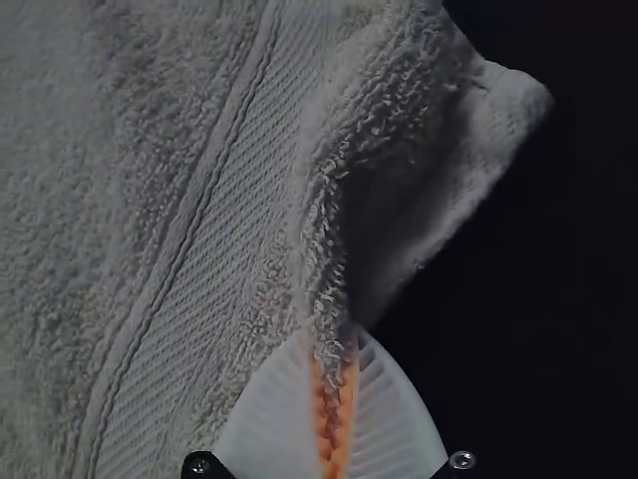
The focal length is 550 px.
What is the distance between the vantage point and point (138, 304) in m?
0.119

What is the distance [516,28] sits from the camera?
0.381ft

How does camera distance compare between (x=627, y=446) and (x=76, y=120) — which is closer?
(x=627, y=446)

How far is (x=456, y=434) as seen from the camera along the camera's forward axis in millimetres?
101

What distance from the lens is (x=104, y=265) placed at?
123 mm

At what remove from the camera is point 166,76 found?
13.1 centimetres

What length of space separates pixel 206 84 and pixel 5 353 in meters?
0.091

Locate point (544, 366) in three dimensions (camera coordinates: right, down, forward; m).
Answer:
(0.044, 0.023, 0.100)

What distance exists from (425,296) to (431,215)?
0.017 m

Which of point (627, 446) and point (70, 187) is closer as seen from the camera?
point (627, 446)

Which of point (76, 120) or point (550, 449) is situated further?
point (76, 120)

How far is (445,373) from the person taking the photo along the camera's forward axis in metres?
0.104

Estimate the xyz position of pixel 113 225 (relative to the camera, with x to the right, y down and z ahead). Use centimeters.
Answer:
(-5.2, -0.6, 12.4)

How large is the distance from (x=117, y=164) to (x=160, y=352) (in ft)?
0.159

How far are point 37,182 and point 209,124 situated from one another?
55 millimetres

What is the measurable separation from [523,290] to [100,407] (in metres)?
0.098

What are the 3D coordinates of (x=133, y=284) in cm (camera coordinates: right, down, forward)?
(-4.5, 0.8, 12.0)

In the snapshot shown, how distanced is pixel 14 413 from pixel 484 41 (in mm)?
154

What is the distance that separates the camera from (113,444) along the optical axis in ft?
0.372

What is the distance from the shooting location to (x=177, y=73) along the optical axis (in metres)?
0.130

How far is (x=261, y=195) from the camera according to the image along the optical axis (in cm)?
12.0
